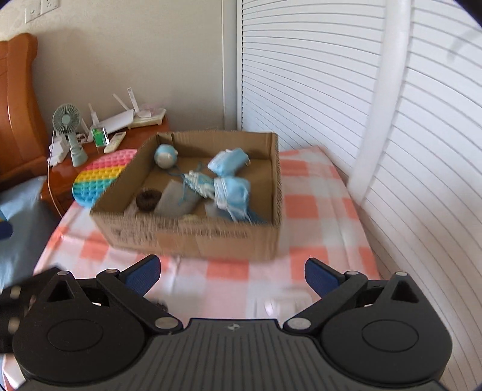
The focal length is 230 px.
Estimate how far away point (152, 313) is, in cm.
6.2
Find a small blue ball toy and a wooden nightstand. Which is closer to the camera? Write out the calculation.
Small blue ball toy: pixel (166, 156), depth: about 41.0 cm
Wooden nightstand: pixel (145, 132), depth: about 73.7 cm
Compare the depths: 41.0 < 73.7
Answer: small blue ball toy
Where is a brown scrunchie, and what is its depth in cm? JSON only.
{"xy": [148, 198], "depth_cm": 35.9}
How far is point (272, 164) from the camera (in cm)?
44.1
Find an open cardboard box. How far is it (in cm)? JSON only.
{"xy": [193, 238], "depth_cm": 26.8}
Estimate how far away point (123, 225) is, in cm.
26.8
